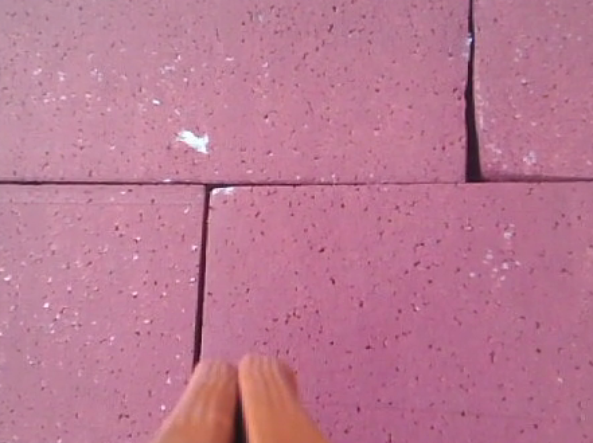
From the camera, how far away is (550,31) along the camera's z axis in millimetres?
283

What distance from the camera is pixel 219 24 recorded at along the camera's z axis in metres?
0.309

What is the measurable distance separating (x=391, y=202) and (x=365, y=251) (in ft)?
0.077

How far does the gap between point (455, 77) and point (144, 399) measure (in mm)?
190

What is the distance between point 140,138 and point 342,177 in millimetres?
96

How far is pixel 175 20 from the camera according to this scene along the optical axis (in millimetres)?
313

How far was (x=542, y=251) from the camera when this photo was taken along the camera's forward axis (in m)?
0.267

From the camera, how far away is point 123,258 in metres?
0.295

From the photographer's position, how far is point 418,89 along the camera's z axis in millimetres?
288

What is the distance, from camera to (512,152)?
0.907ft

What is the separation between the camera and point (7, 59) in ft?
1.066

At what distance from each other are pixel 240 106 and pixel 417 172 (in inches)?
3.32

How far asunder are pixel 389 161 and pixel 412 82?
1.41 inches

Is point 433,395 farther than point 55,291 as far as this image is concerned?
No

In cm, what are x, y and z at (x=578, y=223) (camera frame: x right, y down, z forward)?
(10.8, 0.1, 26.7)

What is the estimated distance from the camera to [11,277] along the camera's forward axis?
0.303 metres

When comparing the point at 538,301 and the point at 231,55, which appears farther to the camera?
the point at 231,55

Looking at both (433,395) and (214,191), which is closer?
(433,395)

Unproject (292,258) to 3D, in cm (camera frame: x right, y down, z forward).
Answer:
(-0.2, 1.6, 28.2)

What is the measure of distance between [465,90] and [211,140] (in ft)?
0.366

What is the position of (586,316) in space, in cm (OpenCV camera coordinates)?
(10.9, 3.6, 26.0)

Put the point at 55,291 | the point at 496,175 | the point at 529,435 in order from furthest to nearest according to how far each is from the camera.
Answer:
the point at 55,291, the point at 496,175, the point at 529,435

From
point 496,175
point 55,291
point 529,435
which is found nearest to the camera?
point 529,435
